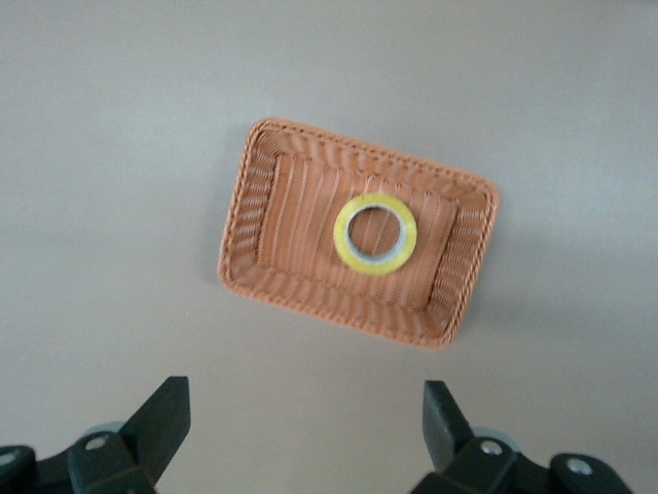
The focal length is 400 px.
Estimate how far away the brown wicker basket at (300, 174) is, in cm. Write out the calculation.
True size ≈ 34.4 cm
Opposite edges: (232, 198), (478, 269)
Apparent size = √((478 - 232)² + (269 - 198)²) = 256 px
Depth = focal length × true size / apparent size = 400 × 34.4 / 256 = 53.8 cm
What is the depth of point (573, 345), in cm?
60.4
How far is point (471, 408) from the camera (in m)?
0.628
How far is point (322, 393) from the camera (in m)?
0.638
